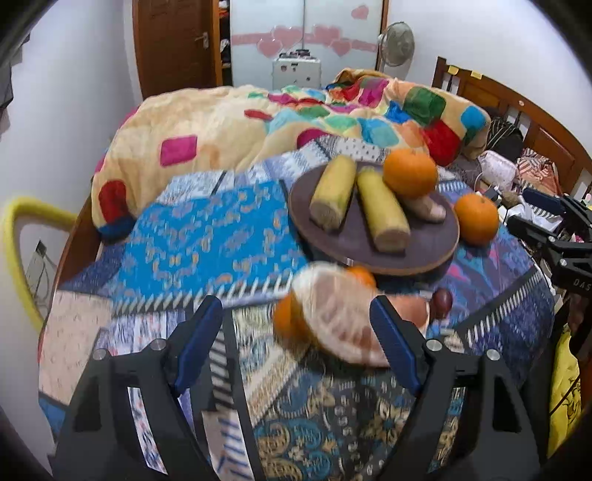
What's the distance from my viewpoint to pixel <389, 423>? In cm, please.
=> 10.5
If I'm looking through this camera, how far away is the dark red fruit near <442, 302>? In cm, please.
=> 15.5
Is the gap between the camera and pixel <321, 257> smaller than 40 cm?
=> yes
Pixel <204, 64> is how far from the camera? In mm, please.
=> 1675
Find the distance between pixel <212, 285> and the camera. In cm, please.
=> 18.5
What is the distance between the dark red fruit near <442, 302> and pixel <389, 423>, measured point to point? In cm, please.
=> 10.5
